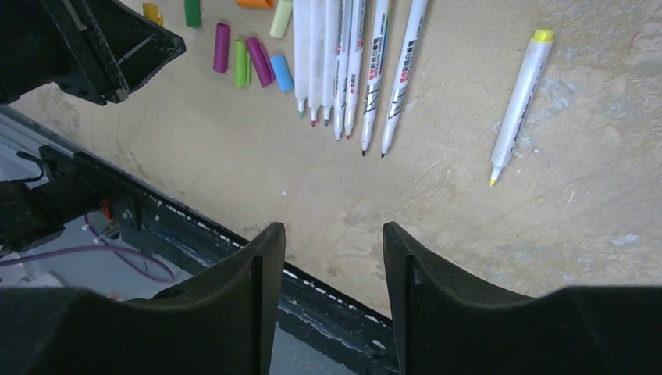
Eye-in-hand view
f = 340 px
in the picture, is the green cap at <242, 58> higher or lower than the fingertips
higher
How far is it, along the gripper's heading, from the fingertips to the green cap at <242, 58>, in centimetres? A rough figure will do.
20 centimetres
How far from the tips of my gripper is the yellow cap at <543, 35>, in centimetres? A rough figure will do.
18 centimetres
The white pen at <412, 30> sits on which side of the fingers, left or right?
right
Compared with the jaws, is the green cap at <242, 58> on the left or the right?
left
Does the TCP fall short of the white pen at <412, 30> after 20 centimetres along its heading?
no
